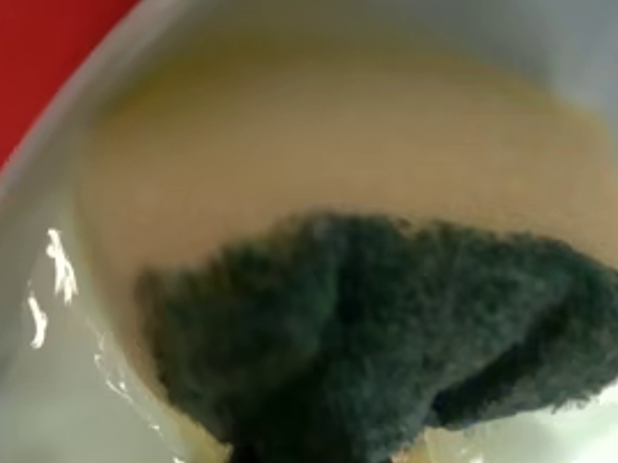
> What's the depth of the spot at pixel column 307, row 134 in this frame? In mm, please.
Approx. 81 mm.
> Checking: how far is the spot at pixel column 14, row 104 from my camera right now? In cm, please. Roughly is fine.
Approx. 8 cm.
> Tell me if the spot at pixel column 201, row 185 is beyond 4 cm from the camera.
Yes.
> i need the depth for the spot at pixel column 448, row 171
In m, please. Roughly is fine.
Approx. 0.09 m.
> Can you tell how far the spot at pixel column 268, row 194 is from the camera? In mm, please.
Approx. 80 mm.
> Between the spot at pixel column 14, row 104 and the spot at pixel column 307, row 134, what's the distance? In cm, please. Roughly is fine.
Approx. 3 cm.
